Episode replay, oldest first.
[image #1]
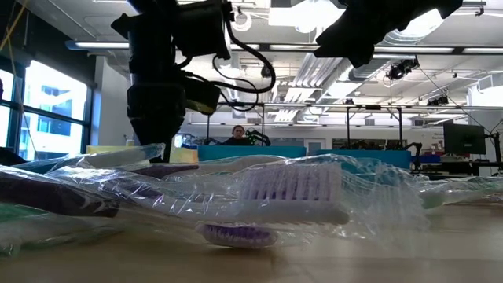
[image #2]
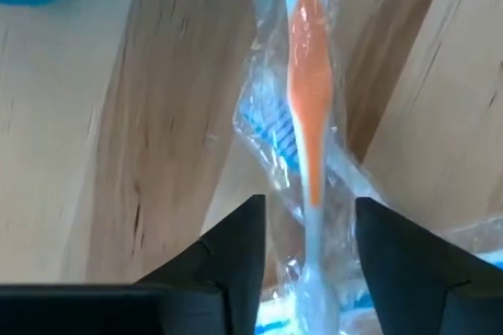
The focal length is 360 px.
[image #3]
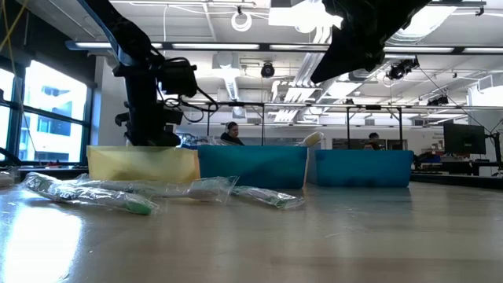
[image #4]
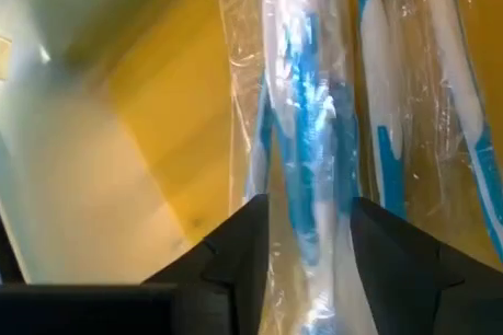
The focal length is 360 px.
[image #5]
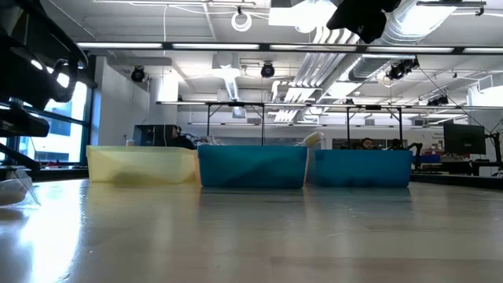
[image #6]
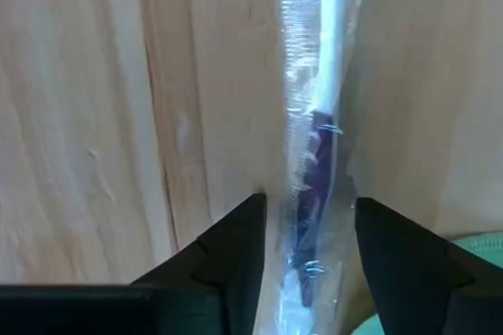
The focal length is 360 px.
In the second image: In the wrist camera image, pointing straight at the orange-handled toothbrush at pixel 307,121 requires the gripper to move up.
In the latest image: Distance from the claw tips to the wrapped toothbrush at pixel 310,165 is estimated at 0.7 inches.
